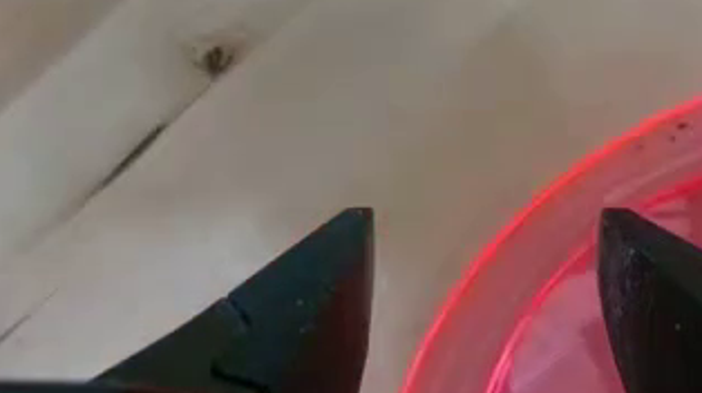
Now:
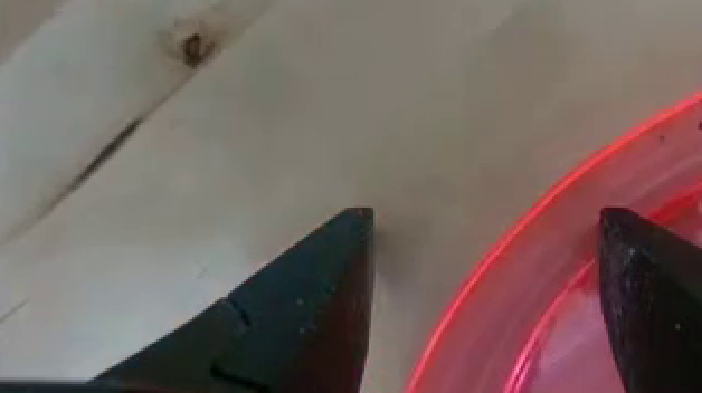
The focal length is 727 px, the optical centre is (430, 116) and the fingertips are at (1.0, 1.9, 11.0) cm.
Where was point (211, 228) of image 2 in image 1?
[226, 222]
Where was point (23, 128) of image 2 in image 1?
[58, 133]
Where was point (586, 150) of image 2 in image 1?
[570, 157]
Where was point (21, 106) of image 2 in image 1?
[56, 113]
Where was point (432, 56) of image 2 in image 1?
[424, 68]
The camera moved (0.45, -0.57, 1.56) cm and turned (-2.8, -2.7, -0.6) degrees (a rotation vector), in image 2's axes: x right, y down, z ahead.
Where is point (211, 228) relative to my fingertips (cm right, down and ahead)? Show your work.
Match in image 1: (226, 222)
Lens distortion: small
Without the rotation = (226, 222) rotated by (2.8, 2.7, 0.6) degrees = (263, 183)
Shift in x = 263 - 211 = 52 px
Pixels from centre = 263 - 430 = -167 px
Depth = (focal length * move right - pixels from centre * move ahead) / shift = (727 * 0.45 - (-167) * 1.56) / 52 = (327.15 - (-260.52)) / 52 = 587.67 / 52 = 11.3 cm
Right of the camera = (x - centre x) * depth / focal length = (211 - 430) * 11.3 / 727 = -3.4 cm
Down from the camera = (y - centre y) * depth / focal length = (228 - 116) * 11.3 / 727 = 1.7 cm
Offset = (right, down, depth) - fingertips = (-3.4, 1.7, 11.3) - (1.0, 1.9, 11.0) = (-4.4, -0.2, 0.3) cm
Between the fingers? maybe
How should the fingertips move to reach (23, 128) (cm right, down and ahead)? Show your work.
Match in image 1: (58, 133)
Lens distortion: small
Without the rotation = (58, 133) rotated by (2.8, 2.7, 0.6) degrees = (100, 94)
Shift in x = 100 - 23 = 77 px
Pixels from centre = 100 - 430 = -330 px
Depth = (focal length * move right - pixels from centre * move ahead) / shift = (727 * 0.45 - (-330) * 1.56) / 77 = (327.15 - (-514.8)) / 77 = 841.95 / 77 = 10.9 cm
Right of the camera = (x - centre x) * depth / focal length = (23 - 430) * 10.9 / 727 = -6.1 cm
Down from the camera = (y - centre y) * depth / focal length = (128 - 116) * 10.9 / 727 = 0.2 cm
Offset = (right, down, depth) - fingertips = (-6.1, 0.2, 10.9) - (1.0, 1.9, 11.0) = (-7.1, -1.7, -0.1) cm
Between the fingers? no
